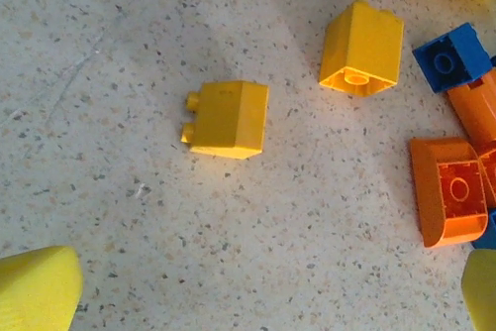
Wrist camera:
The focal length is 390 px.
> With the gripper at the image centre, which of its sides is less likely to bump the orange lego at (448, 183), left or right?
left
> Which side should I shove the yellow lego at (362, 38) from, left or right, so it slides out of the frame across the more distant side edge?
right
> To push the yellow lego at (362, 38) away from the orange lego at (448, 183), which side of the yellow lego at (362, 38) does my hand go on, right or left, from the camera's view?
right
